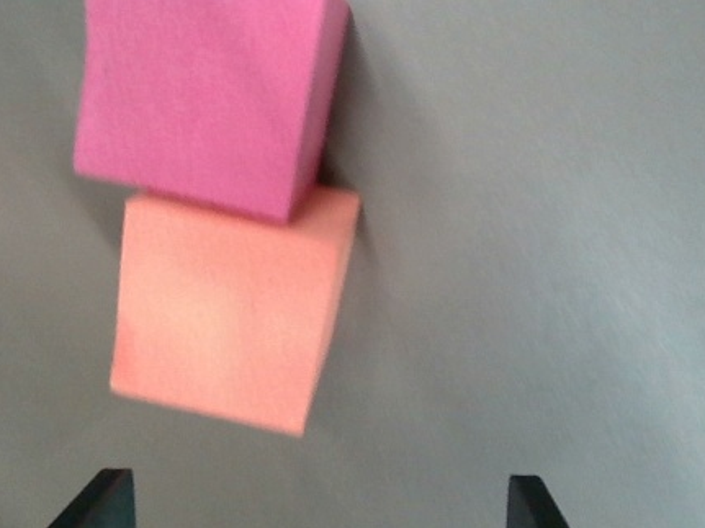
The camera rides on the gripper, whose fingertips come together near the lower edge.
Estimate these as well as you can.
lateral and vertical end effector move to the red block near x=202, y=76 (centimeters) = 3.0 left, then 11.0 up
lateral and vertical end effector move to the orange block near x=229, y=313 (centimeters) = 2.6 left, then 4.8 up
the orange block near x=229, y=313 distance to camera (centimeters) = 17.7
